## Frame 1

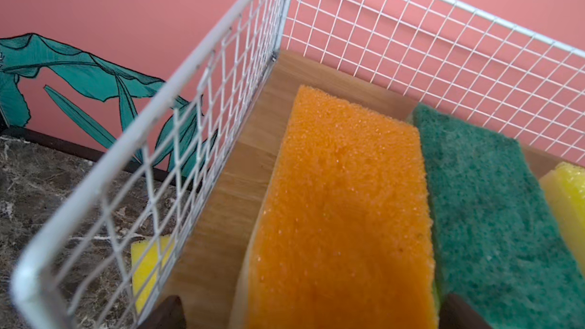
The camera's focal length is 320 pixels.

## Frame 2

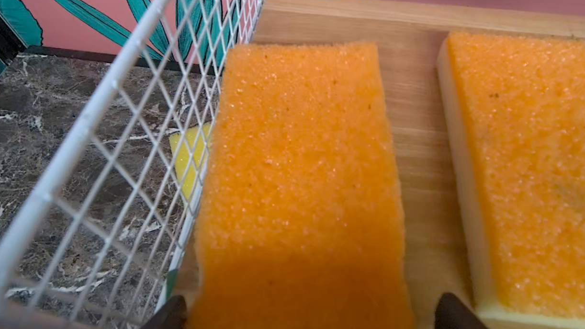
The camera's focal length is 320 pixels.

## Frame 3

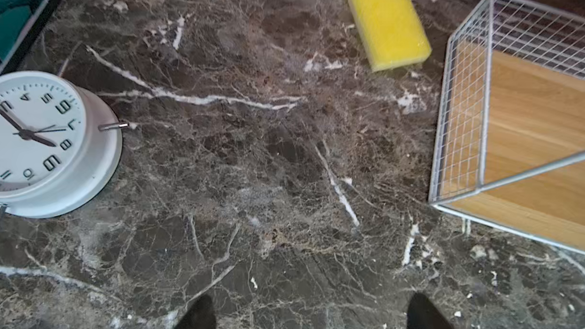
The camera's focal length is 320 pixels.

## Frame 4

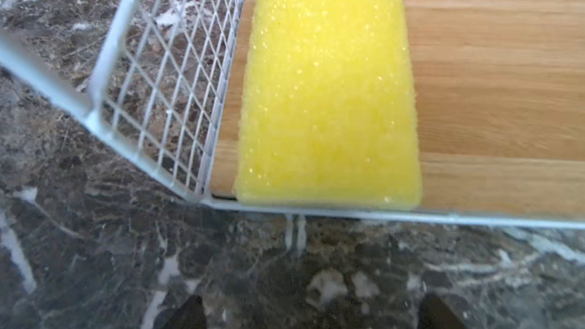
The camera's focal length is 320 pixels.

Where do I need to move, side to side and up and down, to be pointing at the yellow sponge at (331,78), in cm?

right: 0.9 cm and up: 4.5 cm

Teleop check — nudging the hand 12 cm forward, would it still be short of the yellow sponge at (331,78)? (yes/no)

no

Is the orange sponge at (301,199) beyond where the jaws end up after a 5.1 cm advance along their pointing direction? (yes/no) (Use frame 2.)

no

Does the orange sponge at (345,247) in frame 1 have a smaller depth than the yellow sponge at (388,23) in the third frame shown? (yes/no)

yes

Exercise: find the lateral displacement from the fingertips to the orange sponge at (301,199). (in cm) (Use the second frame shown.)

left: 0.3 cm

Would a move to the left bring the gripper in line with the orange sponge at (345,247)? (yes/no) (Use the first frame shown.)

no

